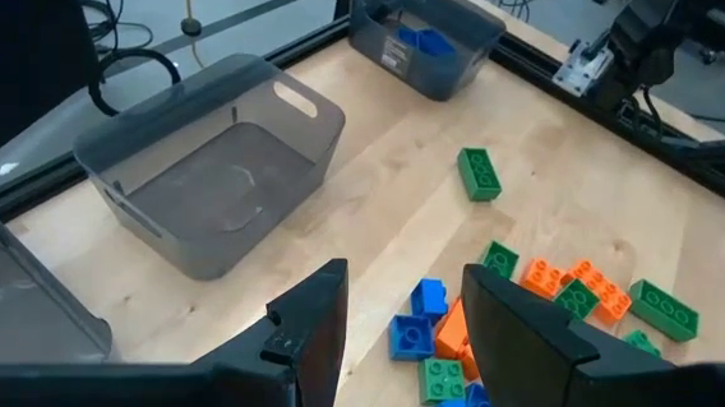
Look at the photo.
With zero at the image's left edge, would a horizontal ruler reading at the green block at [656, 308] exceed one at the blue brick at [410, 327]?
yes

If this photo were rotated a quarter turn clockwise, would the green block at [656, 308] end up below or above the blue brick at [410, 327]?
below

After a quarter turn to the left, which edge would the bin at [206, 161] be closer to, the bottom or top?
bottom

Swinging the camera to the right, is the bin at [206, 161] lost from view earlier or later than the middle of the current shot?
earlier

